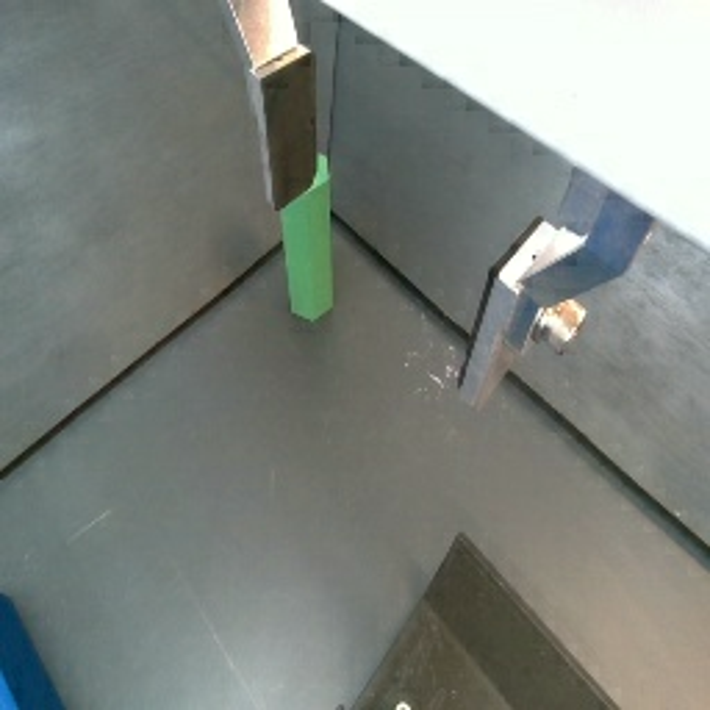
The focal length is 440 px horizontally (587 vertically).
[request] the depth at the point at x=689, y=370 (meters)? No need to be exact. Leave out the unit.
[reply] 0.28
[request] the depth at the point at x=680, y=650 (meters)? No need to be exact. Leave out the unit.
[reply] 0.26
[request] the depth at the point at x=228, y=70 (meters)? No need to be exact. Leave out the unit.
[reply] 0.38
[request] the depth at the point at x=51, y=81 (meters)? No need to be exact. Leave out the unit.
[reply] 0.31
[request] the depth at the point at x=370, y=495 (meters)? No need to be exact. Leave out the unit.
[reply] 0.30
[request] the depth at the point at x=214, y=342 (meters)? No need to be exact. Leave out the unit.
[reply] 0.37
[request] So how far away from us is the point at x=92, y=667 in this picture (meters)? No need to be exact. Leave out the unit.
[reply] 0.25
